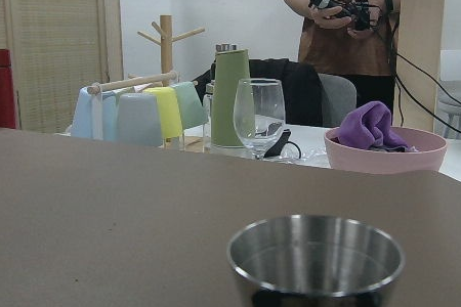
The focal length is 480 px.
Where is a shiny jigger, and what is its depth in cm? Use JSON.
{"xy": [318, 276], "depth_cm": 15.2}
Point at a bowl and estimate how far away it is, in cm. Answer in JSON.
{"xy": [340, 156], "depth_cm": 73.3}
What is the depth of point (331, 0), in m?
1.346
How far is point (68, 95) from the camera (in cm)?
185.7
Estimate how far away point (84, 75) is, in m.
1.907
